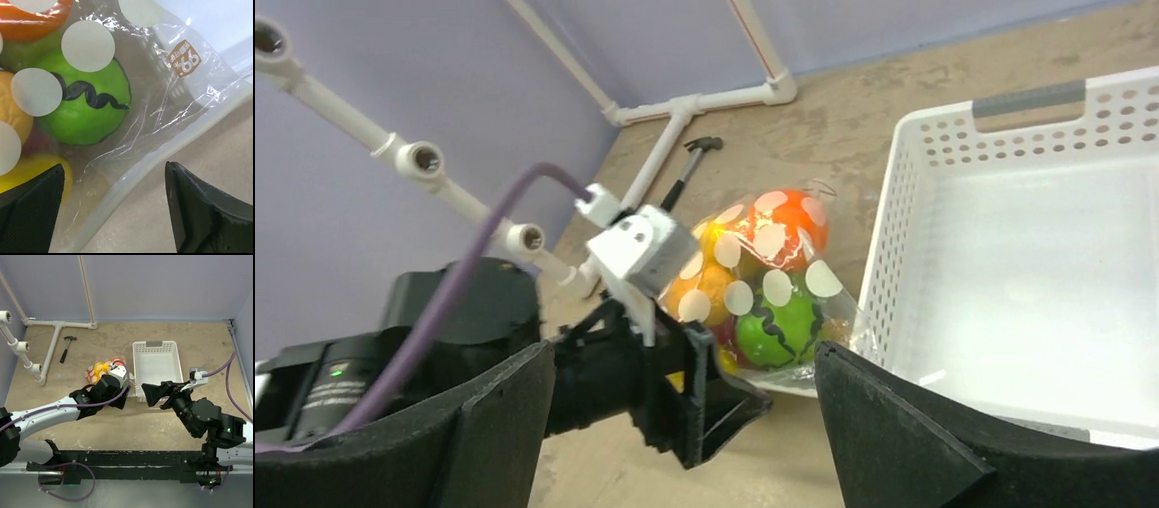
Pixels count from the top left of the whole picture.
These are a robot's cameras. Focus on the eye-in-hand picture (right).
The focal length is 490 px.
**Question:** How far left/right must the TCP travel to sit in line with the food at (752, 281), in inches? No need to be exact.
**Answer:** right by 2 in

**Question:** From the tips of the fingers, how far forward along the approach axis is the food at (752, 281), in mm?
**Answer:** 196 mm

